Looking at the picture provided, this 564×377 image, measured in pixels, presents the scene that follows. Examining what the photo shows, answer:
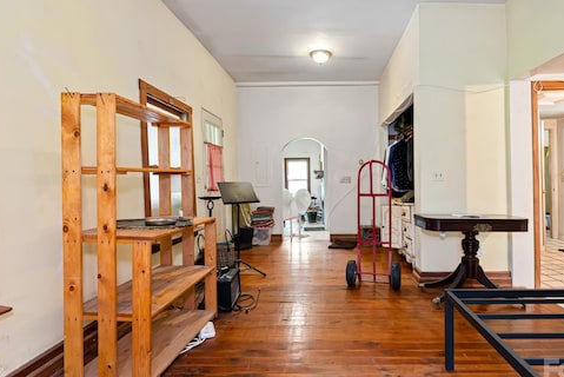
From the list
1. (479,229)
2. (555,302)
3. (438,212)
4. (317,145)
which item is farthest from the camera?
(317,145)

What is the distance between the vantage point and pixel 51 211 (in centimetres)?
197

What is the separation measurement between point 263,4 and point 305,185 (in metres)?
7.94

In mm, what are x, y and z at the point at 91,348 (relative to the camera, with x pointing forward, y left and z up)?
(2253, 1281, -1072)

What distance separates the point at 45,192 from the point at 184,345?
128 centimetres

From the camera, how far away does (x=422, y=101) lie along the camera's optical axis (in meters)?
3.57

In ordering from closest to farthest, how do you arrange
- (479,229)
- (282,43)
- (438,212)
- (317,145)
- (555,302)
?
(555,302)
(479,229)
(438,212)
(282,43)
(317,145)

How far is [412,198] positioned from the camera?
446 cm

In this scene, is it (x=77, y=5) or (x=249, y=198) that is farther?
(x=249, y=198)

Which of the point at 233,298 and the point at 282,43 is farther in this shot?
the point at 282,43

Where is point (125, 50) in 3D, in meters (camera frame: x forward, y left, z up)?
(2.70, 1.31, 1.17)

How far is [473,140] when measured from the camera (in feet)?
11.6

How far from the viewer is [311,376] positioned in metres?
2.02

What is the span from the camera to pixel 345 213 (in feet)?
21.3

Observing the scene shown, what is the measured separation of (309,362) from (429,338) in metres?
0.96

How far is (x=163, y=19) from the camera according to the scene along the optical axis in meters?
3.37

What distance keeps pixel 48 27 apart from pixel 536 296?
3.24m

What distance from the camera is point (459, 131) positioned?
3.54 meters

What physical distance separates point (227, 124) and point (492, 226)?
14.6ft

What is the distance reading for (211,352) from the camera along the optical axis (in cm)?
232

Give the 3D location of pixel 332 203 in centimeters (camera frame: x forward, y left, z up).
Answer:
(655, -104, -29)

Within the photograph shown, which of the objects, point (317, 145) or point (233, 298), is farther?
point (317, 145)

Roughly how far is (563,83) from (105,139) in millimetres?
4710
